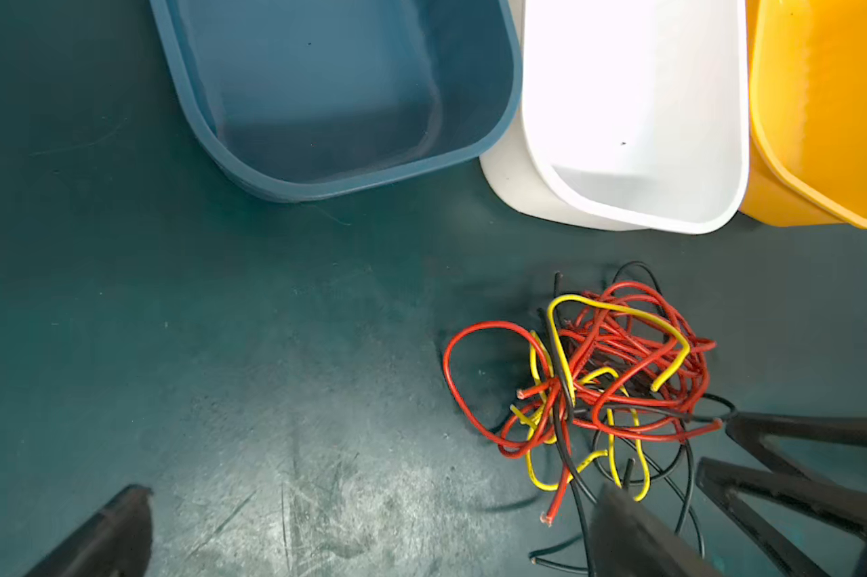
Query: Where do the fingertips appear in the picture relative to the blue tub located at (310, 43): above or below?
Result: Below.
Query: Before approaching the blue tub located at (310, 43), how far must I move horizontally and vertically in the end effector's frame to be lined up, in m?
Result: 0.029 metres left, 0.073 metres up.
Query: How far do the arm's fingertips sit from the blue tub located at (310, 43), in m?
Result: 0.237 metres.
